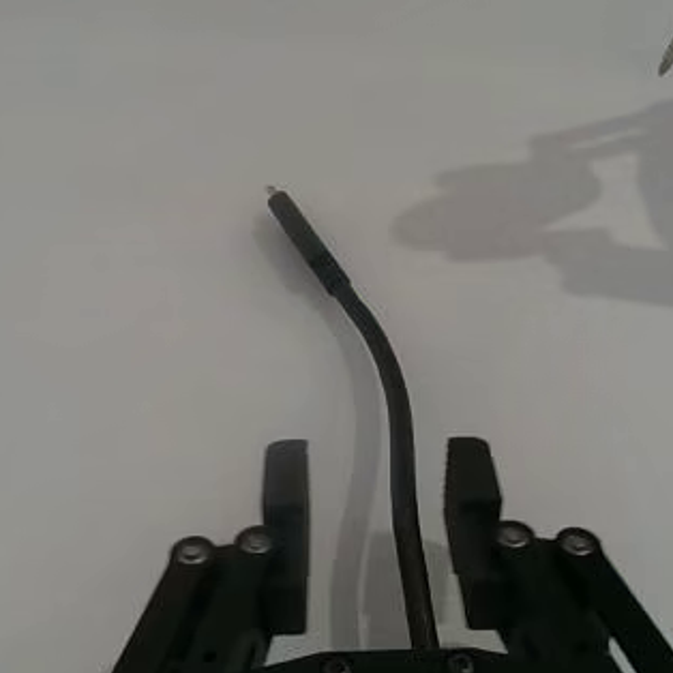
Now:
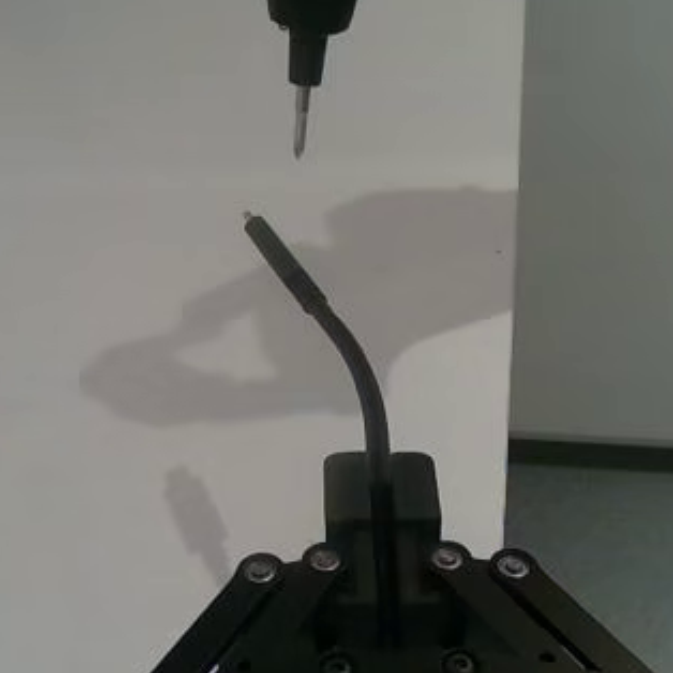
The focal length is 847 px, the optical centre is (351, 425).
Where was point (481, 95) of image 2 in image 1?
out of view
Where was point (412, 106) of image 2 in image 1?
out of view
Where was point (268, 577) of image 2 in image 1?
on the gripper
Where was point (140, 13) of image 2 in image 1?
out of view
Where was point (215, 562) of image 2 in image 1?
out of view
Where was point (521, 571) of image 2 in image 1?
on the gripper
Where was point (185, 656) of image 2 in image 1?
on the gripper
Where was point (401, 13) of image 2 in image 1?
out of view
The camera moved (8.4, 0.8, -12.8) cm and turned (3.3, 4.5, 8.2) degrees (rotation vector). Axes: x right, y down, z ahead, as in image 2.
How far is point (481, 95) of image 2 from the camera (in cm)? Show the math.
Same point in image 1: out of view, so can't triangulate
Depth by eye ~ 46.8 cm
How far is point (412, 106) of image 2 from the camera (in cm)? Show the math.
Same point in image 1: out of view, so can't triangulate
Depth by eye ~ 46.7 cm
